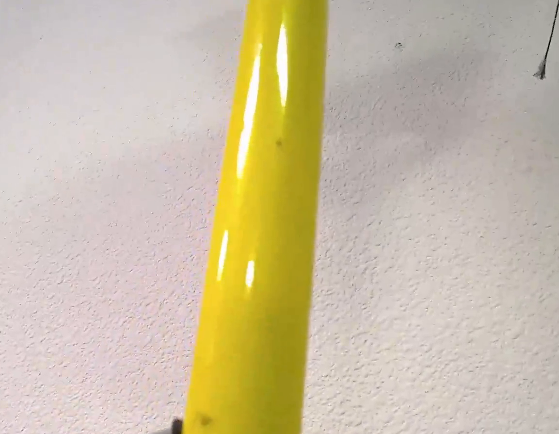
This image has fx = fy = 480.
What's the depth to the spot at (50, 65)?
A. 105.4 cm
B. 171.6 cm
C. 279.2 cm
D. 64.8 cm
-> D. 64.8 cm
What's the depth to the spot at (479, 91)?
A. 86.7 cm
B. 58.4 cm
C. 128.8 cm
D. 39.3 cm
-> D. 39.3 cm
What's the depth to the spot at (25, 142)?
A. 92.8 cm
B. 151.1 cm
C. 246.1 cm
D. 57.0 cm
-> D. 57.0 cm
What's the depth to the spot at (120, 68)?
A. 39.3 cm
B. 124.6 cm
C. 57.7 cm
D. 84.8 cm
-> C. 57.7 cm
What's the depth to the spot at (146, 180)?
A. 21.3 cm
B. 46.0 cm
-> B. 46.0 cm
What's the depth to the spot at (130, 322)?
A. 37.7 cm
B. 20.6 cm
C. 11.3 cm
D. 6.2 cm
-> A. 37.7 cm
